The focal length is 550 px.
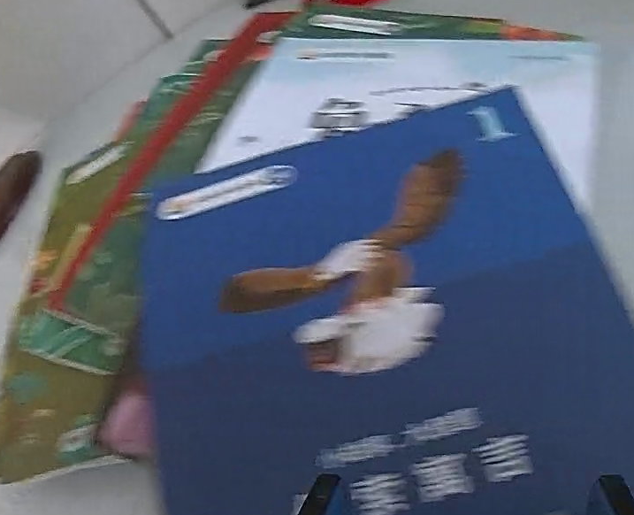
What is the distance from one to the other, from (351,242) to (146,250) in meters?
0.087

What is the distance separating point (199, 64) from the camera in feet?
1.094

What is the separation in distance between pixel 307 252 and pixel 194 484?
0.288 ft

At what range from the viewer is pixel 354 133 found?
0.223 metres

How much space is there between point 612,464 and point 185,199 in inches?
7.46

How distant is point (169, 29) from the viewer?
19.78 inches

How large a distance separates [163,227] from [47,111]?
0.458 metres

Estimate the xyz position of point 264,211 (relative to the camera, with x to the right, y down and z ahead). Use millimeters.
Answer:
(-21, -18, 212)

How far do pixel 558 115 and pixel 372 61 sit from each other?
0.094 metres

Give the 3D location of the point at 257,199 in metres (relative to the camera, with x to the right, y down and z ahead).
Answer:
(-0.024, -0.023, 0.216)

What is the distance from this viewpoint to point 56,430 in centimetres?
22.8

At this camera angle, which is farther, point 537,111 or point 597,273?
point 537,111

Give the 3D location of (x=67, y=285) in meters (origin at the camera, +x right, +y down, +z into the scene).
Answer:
(-0.124, 0.008, 0.248)

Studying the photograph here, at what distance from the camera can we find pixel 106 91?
1.708 ft

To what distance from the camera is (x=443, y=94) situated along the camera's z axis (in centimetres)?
22.6

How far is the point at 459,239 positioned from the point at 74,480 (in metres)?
0.213

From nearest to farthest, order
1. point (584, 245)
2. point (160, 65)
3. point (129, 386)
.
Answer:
point (584, 245) < point (129, 386) < point (160, 65)

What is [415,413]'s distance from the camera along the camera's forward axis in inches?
5.93

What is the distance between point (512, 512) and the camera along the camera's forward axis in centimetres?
12.4

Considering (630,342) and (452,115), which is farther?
(452,115)

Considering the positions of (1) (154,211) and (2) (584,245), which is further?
(1) (154,211)

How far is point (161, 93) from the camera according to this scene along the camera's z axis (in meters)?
0.386

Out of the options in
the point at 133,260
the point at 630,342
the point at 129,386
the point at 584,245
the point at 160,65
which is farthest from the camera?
the point at 160,65
